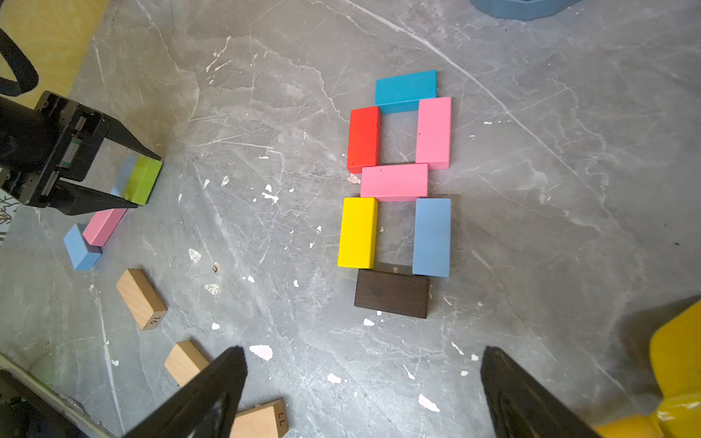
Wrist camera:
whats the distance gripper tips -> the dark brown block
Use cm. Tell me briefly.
roughly 10.8cm
